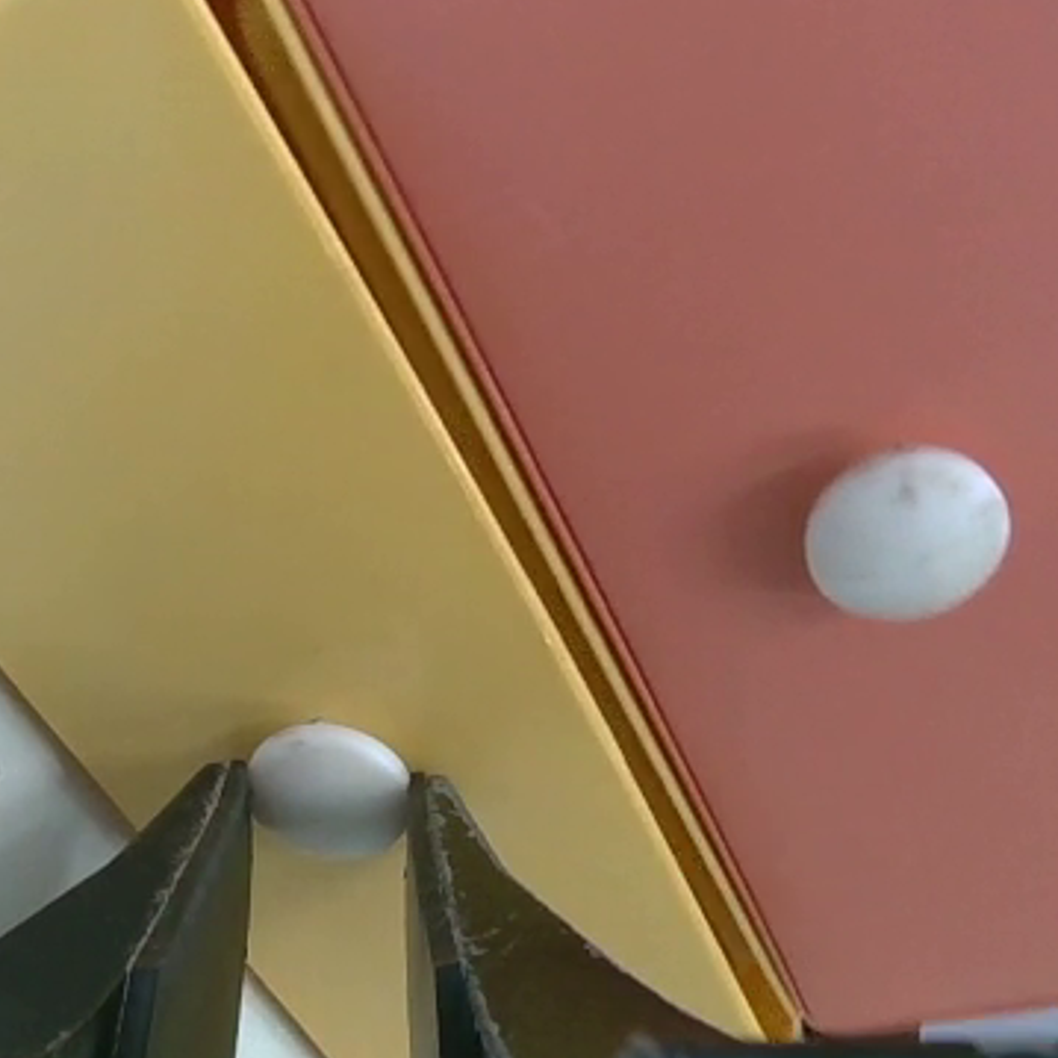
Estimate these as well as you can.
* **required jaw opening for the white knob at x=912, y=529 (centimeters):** 2.1
